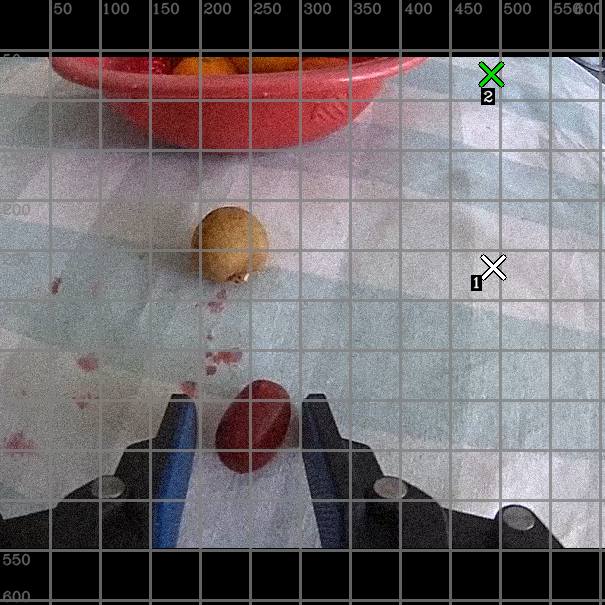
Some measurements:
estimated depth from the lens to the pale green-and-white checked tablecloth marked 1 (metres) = 0.166
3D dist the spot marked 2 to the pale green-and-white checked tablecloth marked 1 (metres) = 0.195
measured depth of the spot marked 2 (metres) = 0.269
